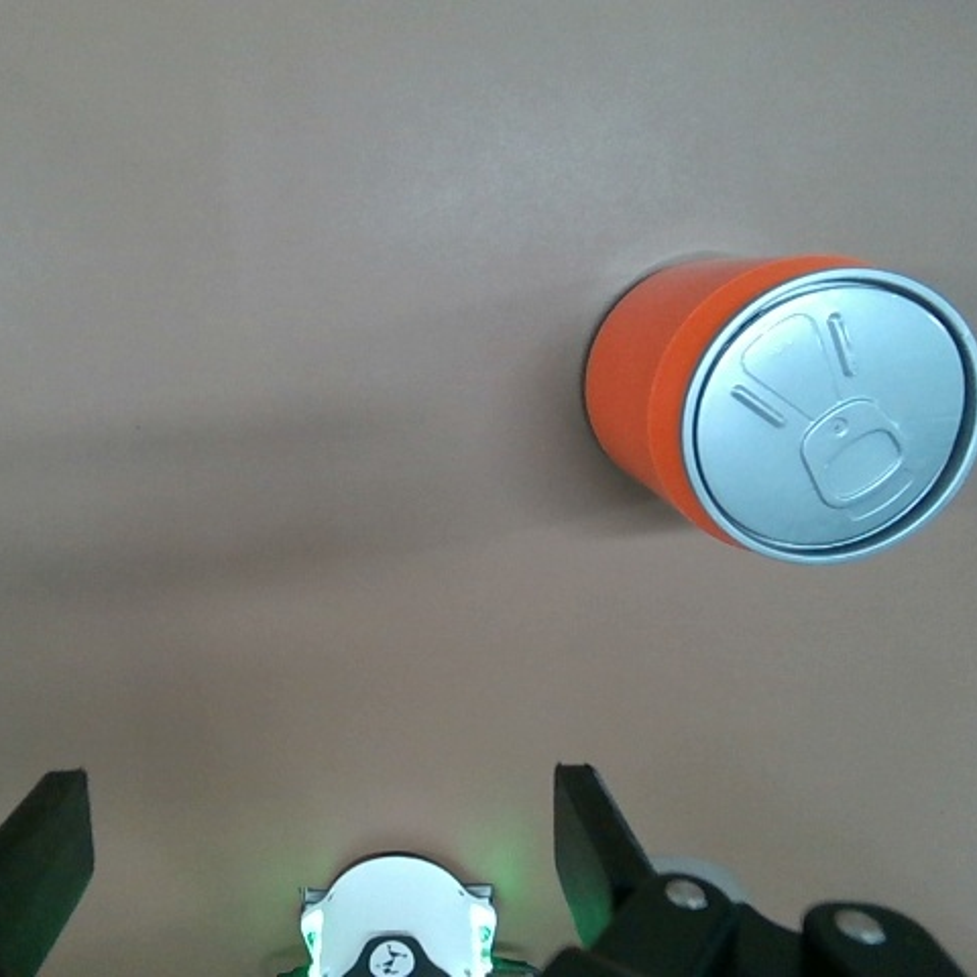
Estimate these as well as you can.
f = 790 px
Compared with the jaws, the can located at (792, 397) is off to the right.
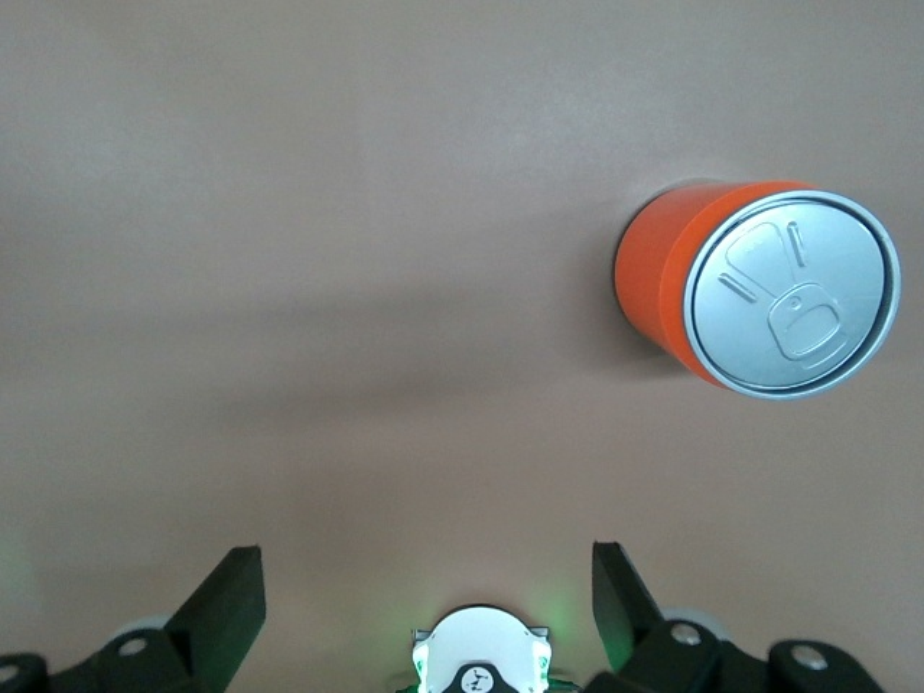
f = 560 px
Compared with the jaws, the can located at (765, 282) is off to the right.
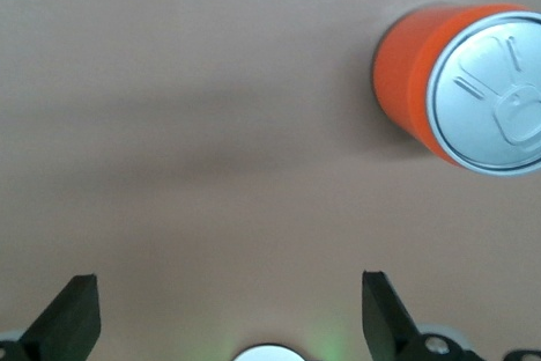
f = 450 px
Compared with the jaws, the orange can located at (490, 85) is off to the right.
